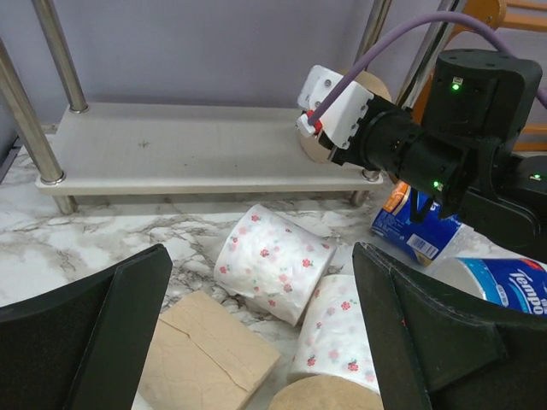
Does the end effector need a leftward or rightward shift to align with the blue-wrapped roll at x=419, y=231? Pretty sure it's right.
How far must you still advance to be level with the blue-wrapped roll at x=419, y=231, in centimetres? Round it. Estimated 19 centimetres.
